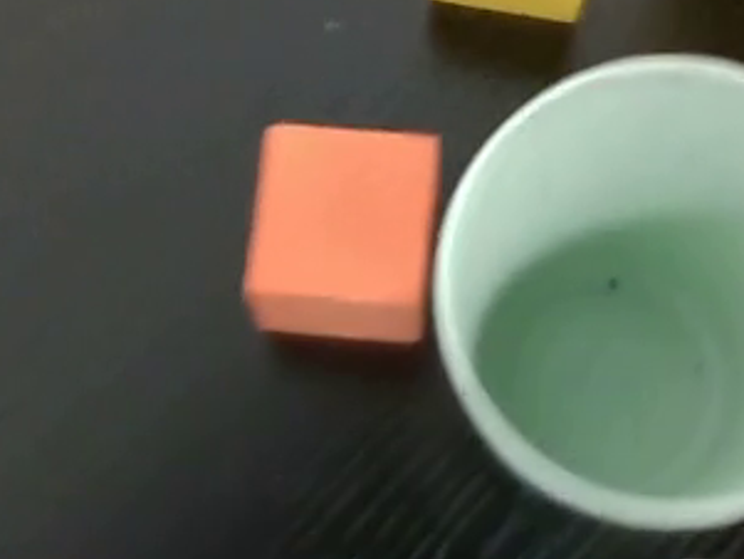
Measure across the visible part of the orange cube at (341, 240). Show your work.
True span ≈ 4.7 cm
Opposite edges: (331, 341), (354, 129)
Span in pixels = √((354 − 331)² + (341 − 129)²) = 213 px
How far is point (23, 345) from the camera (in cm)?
34.9
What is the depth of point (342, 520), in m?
0.333
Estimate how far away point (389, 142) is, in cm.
30.4
